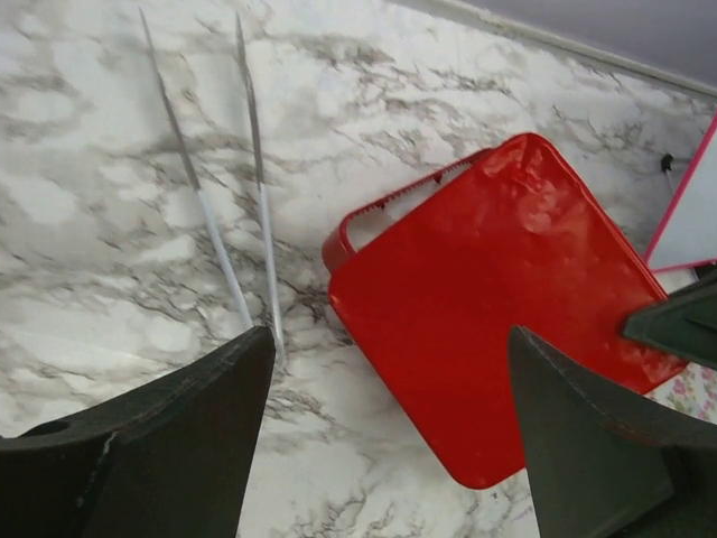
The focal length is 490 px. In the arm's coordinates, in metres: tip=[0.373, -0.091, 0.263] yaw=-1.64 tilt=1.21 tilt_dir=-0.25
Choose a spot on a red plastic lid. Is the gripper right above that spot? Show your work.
Red plastic lid: at (508, 254)
Going straight down, the gripper lands at: (255, 389)
Error right in the image ≈ 0.125 m
Error up in the image ≈ 0.077 m
Image right, in the arm's axes = (cos(yaw), sin(yaw)) = (cos(-1.64), sin(-1.64)) = (-0.069, -0.998)
Image up, in the arm's axes = (-sin(yaw), cos(yaw)) = (0.998, -0.069)
Move = error right × image right + error up × image up = 0.125 × (-0.069, -0.998) + 0.077 × (0.998, -0.069) = (0.068, -0.130) m
New position = tip + move = (0.373, -0.091) + (0.068, -0.130) = (0.441, -0.221) m
Length of the move = √(0.068² + (-0.130)²) = 0.147 m
Lined up (within 0.02 m)? 0.147 ≥ 0.02, so no
